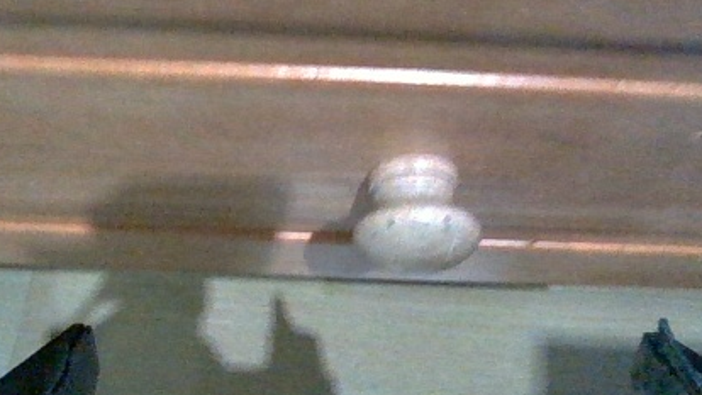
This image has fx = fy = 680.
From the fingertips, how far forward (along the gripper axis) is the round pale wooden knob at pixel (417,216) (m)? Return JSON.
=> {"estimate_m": 0.025}
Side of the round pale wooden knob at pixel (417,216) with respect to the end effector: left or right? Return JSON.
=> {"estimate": "right"}
